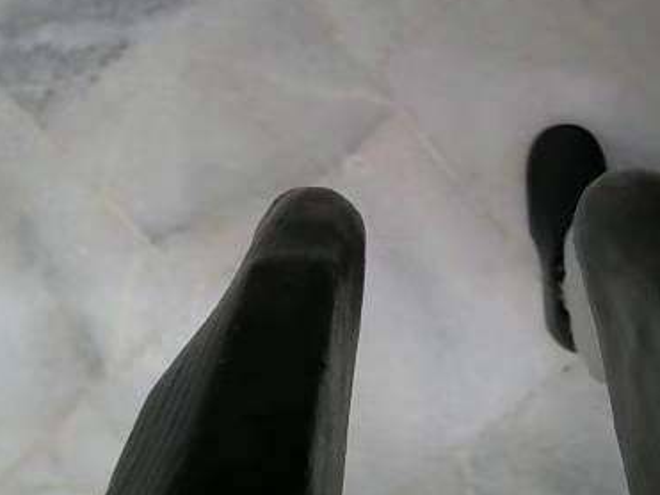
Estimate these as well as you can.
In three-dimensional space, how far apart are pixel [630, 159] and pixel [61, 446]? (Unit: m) About 0.586 m
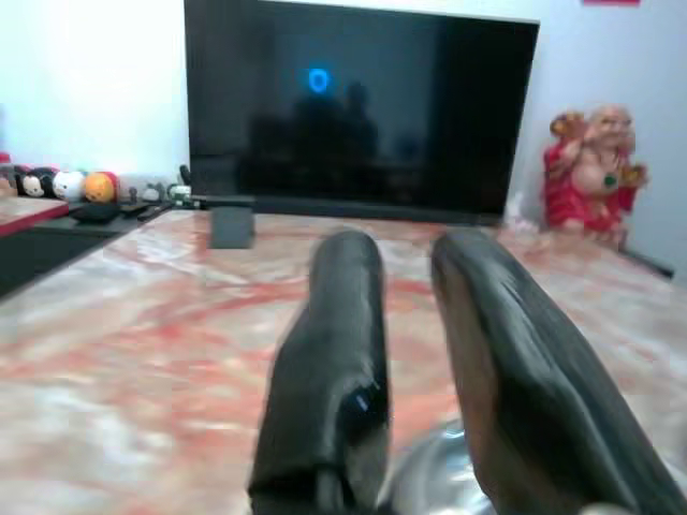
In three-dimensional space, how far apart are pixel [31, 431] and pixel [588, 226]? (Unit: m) About 1.501 m
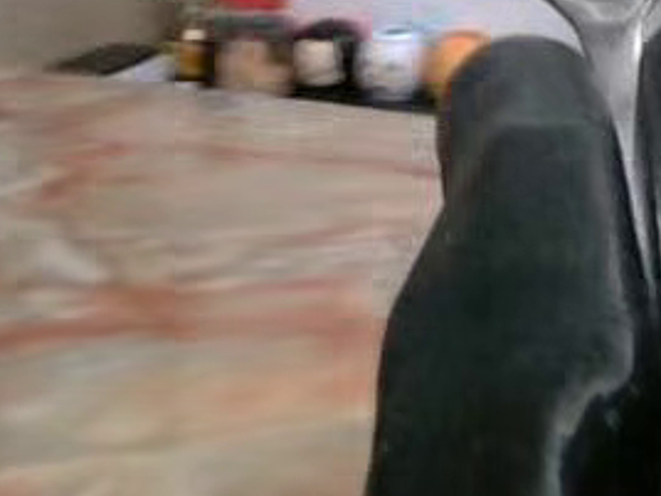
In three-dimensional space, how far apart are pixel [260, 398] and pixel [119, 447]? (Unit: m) About 0.059 m
